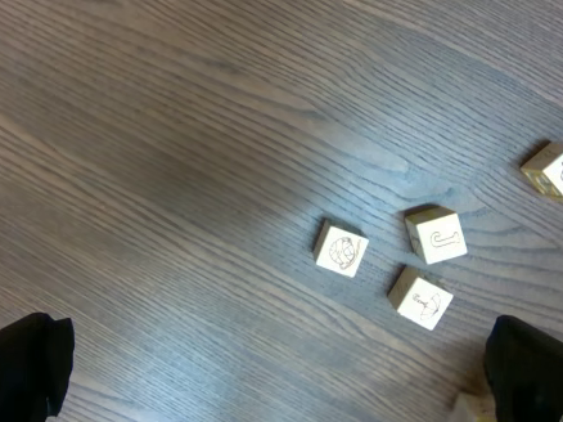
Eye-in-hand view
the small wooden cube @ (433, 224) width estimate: 3.5 cm
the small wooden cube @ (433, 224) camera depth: 28.9 cm
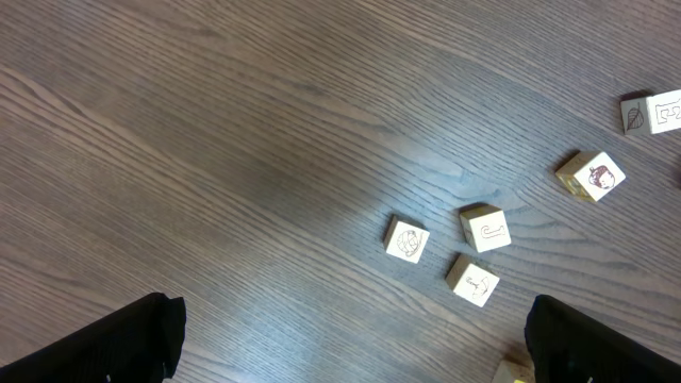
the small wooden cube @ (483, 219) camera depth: 28.9 cm
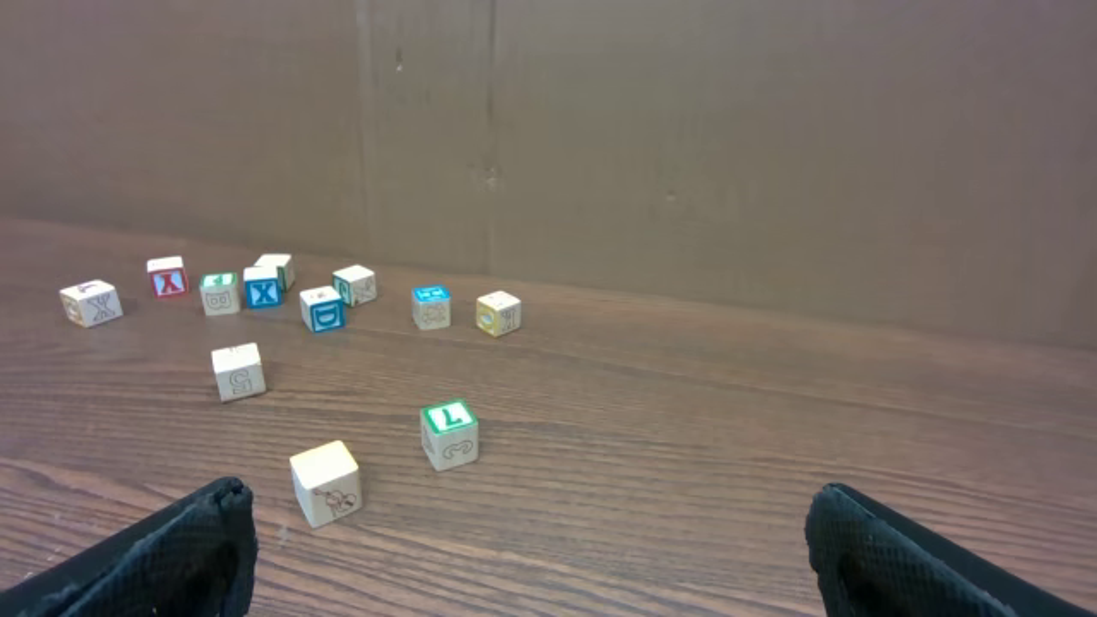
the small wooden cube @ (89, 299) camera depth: 48.0 cm
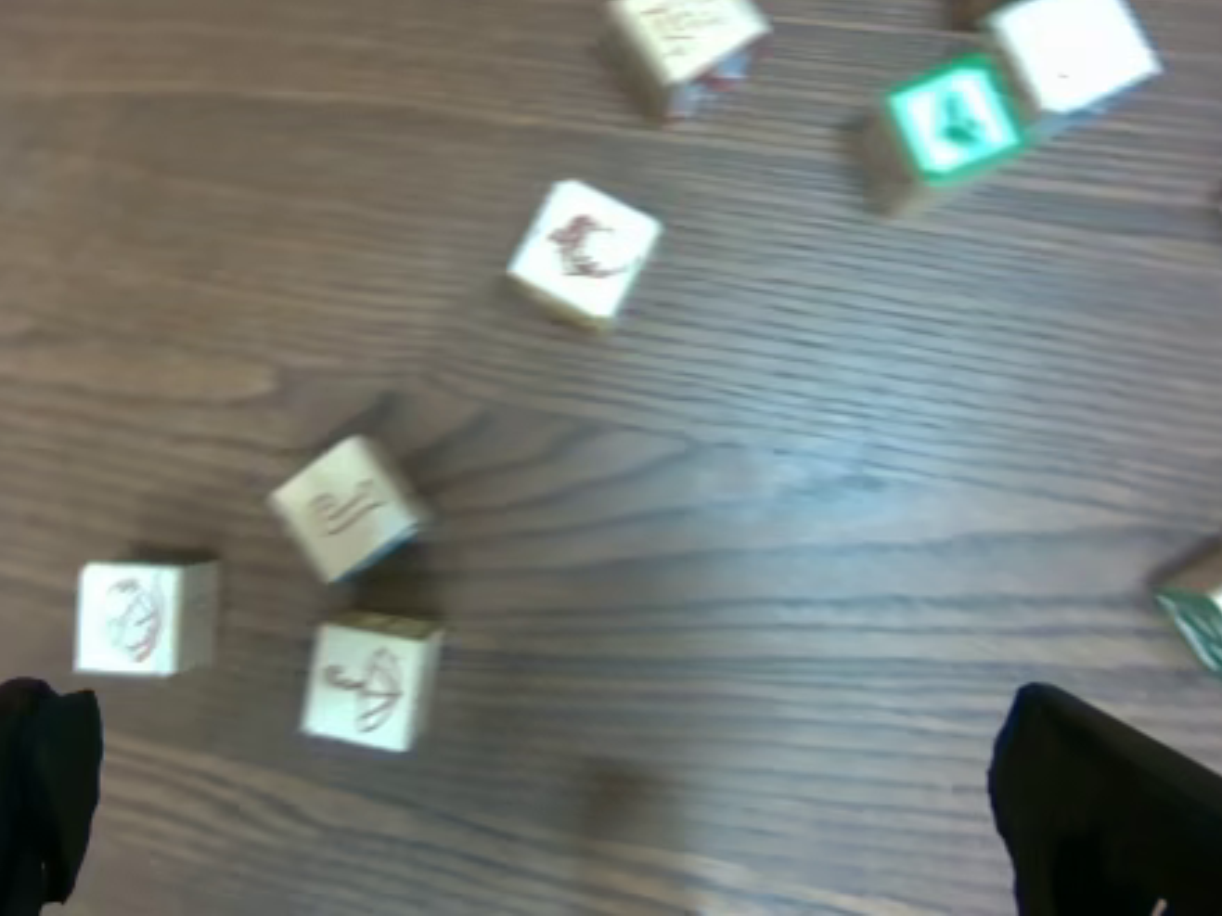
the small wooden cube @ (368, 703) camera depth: 24.4 cm
